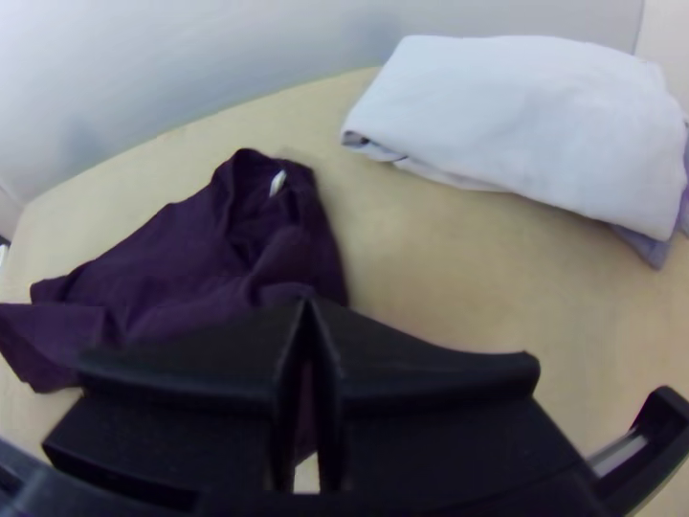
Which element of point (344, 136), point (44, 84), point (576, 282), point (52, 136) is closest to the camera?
point (576, 282)

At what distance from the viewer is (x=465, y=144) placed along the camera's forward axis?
225 millimetres

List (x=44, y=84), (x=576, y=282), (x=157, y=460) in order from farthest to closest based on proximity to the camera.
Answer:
(x=44, y=84), (x=576, y=282), (x=157, y=460)

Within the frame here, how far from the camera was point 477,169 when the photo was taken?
22.6cm

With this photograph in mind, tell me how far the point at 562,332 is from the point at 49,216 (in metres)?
0.808

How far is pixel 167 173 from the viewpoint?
387 millimetres

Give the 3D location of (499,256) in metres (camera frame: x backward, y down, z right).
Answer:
(-0.240, 0.001, 0.122)

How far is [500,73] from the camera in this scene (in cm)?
21.4

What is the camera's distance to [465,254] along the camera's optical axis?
0.817ft

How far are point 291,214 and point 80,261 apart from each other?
359mm

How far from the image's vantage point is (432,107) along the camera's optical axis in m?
0.237

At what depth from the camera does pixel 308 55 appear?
0.460m

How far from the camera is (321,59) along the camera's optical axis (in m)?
0.469

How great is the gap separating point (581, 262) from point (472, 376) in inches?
9.75

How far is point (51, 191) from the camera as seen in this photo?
505 millimetres

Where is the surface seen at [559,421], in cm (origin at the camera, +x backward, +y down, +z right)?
(-17.7, 12.1, 15.6)

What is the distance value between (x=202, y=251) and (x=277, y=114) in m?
0.209

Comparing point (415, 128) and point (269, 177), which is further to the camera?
point (269, 177)

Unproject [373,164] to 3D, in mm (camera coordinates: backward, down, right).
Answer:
(-306, -90, 29)

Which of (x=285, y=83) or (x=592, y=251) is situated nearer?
(x=592, y=251)

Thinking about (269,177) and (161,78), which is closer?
(269,177)

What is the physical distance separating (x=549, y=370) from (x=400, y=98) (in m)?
0.246

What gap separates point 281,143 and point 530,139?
0.261 m
